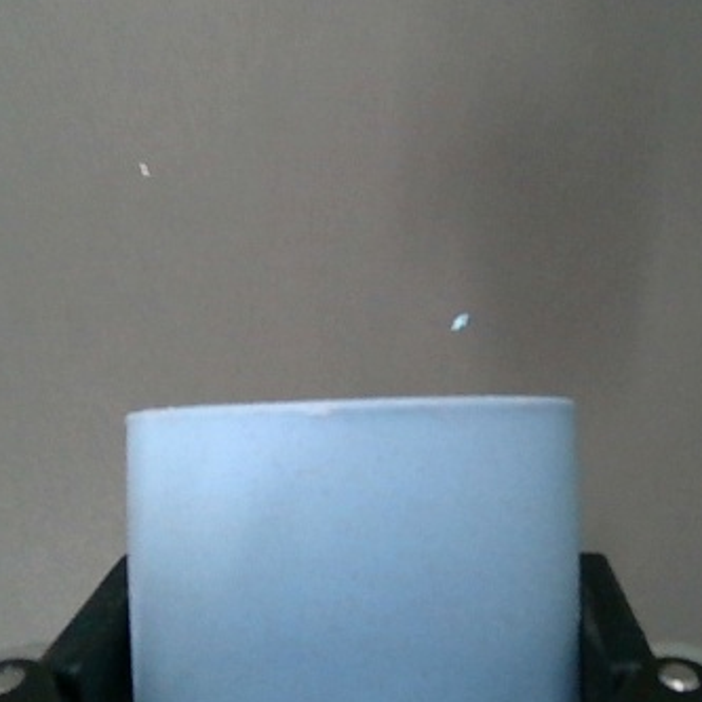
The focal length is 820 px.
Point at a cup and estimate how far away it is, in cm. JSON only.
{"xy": [357, 566], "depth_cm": 10.5}
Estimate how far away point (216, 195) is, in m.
0.35
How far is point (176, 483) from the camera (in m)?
0.12
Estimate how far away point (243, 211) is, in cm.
34.7
